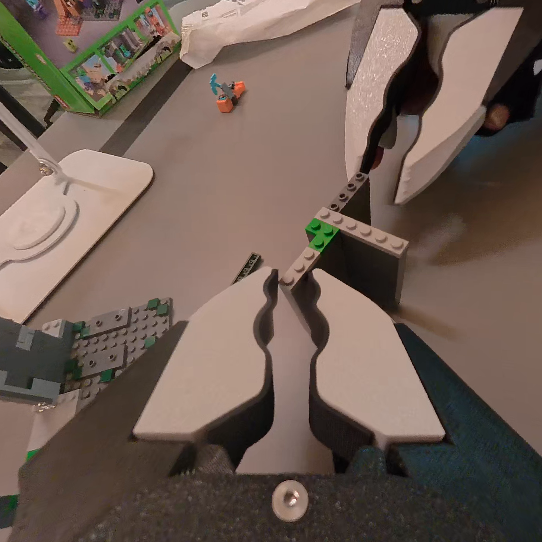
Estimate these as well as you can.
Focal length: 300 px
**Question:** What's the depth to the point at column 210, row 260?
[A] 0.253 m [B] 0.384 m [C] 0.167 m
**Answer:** [A]

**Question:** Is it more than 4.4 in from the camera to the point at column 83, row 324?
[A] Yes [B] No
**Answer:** [A]

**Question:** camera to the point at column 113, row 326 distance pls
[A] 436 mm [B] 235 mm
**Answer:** [B]

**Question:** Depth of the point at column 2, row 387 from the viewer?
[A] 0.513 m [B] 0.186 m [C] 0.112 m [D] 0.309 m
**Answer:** [B]

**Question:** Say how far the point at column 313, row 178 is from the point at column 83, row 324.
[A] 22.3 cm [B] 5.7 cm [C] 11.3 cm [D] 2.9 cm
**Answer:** [A]

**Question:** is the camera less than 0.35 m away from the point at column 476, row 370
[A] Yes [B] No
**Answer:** [A]

